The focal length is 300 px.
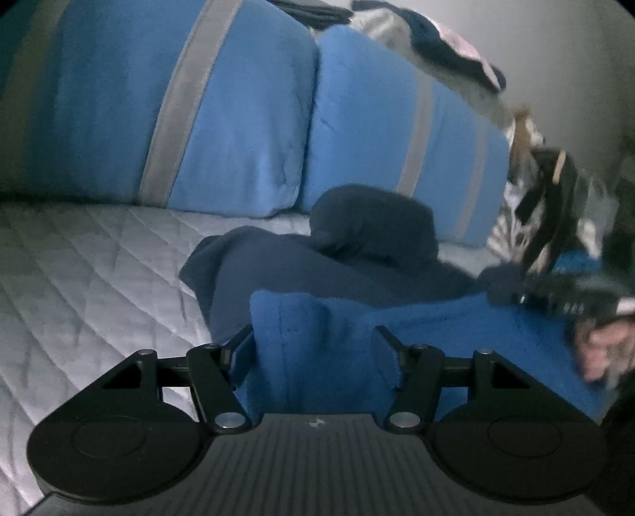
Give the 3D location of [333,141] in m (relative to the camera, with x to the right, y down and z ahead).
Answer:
(0.025, -0.182, 0.403)

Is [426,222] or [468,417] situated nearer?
[468,417]

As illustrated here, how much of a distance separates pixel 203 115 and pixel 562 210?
0.95 m

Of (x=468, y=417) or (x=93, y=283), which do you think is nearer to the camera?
(x=468, y=417)

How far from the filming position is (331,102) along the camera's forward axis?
1.257 ft

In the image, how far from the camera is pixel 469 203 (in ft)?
1.93

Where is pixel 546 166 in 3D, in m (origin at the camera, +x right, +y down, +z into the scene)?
(0.986, -0.429, 0.926)

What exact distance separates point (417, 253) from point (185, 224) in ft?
0.97

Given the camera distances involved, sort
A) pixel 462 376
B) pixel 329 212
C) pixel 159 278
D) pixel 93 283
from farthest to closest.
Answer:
pixel 329 212, pixel 159 278, pixel 93 283, pixel 462 376

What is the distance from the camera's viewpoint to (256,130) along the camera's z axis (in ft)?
1.06

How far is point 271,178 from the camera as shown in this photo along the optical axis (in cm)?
36.0

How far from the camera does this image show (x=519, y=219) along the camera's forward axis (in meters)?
0.67

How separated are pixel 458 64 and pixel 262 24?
499mm

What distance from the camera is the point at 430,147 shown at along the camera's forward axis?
477 millimetres

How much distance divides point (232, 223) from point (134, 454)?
1.116 feet

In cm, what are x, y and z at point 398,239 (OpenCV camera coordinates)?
(10.2, -3.3, 35.9)

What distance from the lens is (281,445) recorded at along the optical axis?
0.05 meters

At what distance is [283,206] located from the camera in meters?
0.40

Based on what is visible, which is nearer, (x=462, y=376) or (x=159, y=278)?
(x=462, y=376)

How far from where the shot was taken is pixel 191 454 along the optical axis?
4.6cm

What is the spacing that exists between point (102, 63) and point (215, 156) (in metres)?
0.18

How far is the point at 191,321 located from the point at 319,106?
33.7cm

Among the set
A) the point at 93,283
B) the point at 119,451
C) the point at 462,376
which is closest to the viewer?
the point at 119,451
